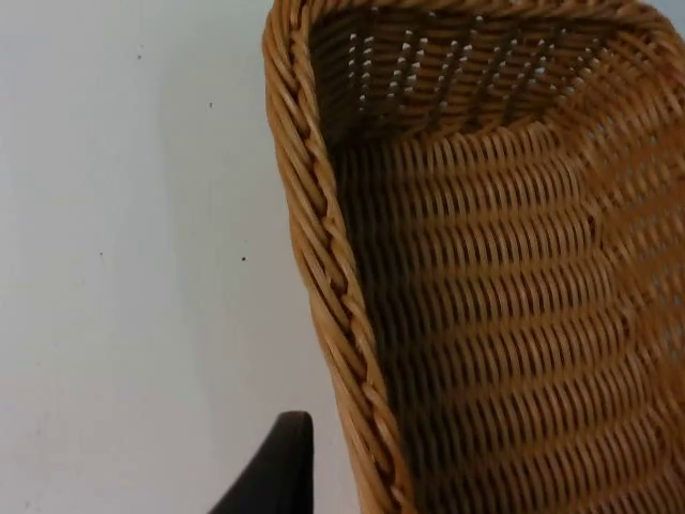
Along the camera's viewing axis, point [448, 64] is 27.4 cm out.
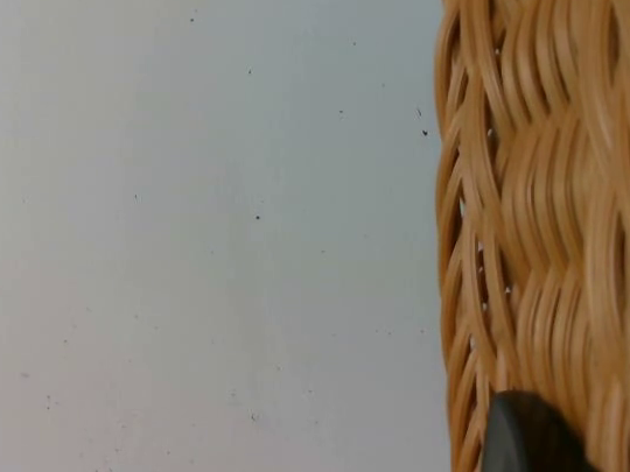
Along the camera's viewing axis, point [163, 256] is 28.7 cm out.
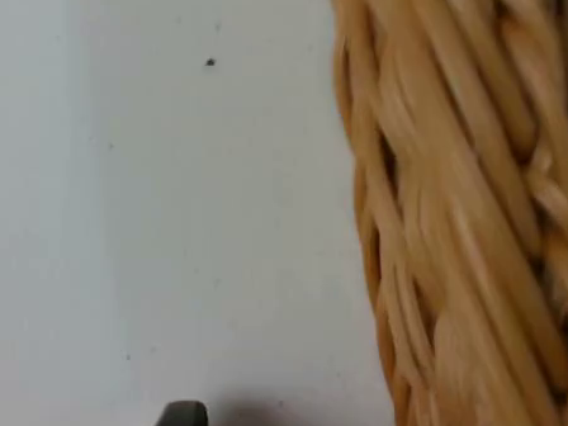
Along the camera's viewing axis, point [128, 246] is 12.7 cm out.
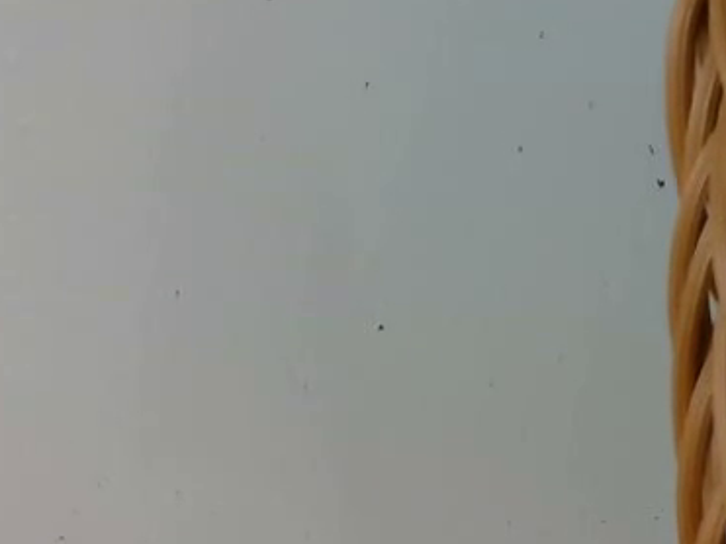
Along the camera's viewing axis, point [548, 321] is 32.3 cm out.
